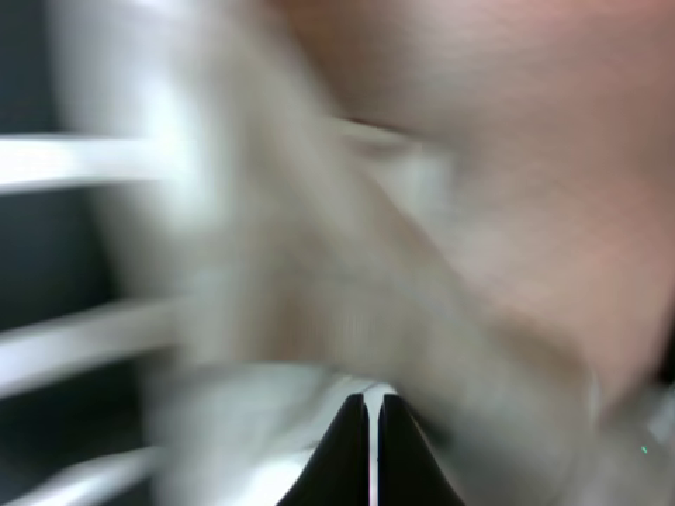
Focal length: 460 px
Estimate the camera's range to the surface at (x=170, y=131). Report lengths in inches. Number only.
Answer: 5.0
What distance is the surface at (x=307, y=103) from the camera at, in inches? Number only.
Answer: 5.7
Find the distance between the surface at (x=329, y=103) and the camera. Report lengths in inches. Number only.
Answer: 5.9
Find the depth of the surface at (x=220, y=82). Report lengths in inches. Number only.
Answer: 5.1
